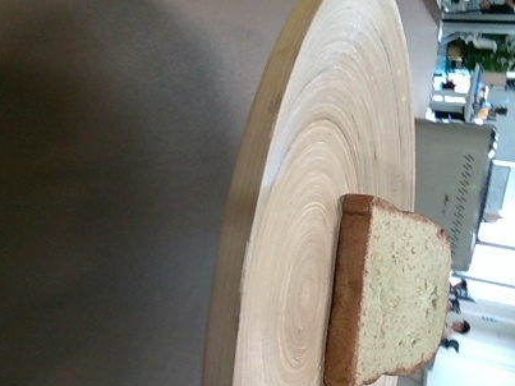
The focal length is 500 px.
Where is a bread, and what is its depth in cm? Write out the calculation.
Position in the image: (394, 253)
Endpoints: (380, 376), (399, 210)
Apparent size = sqrt((399 - 380)^2 + (376 - 210)^2) = 167 px
Physical size ≈ 9.5 cm
Depth = focal length * physical size / apparent size = 500 * 9.5 / 167 = 28.4 cm
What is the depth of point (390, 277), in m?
0.276
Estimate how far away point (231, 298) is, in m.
0.120
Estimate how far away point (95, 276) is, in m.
0.232
